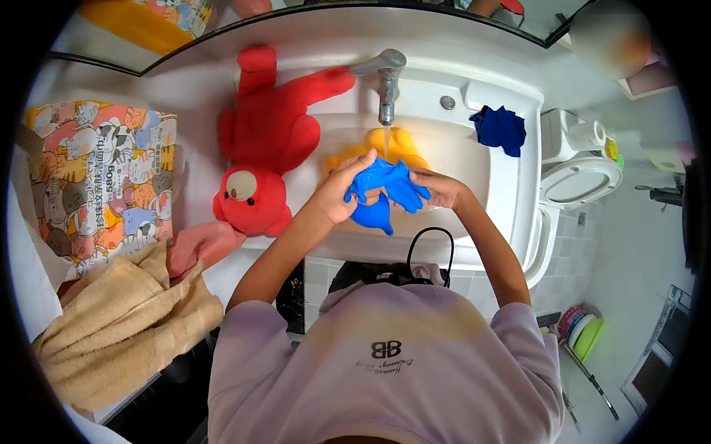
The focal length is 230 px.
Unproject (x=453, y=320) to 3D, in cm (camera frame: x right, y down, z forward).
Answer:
(12.7, 13.1, 24.8)

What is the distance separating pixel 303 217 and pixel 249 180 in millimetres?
227

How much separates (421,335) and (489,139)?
0.45m

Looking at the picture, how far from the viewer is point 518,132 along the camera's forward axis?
0.43 meters

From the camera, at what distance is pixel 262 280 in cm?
28.8

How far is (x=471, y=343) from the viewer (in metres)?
0.20

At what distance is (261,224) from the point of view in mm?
479

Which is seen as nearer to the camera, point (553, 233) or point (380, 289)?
point (380, 289)

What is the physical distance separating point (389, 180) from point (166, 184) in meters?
0.33

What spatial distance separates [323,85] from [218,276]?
0.57 meters

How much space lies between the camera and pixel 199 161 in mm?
418

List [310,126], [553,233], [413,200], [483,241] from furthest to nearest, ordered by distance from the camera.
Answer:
1. [553,233]
2. [310,126]
3. [413,200]
4. [483,241]

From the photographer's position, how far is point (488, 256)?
0.31 meters

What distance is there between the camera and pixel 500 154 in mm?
458

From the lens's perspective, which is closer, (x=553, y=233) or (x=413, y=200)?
(x=413, y=200)

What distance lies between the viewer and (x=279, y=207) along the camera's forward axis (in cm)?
49.4

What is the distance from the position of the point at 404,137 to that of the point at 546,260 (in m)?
0.91

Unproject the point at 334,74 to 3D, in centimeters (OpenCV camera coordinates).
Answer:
(-4.2, -31.1, 42.5)

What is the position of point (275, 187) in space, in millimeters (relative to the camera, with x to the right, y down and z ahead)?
(-169, -63, 466)

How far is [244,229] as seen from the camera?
1.540ft

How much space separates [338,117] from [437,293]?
1.640 feet

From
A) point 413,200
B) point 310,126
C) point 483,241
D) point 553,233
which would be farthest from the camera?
point 553,233

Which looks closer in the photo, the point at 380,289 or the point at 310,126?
the point at 380,289
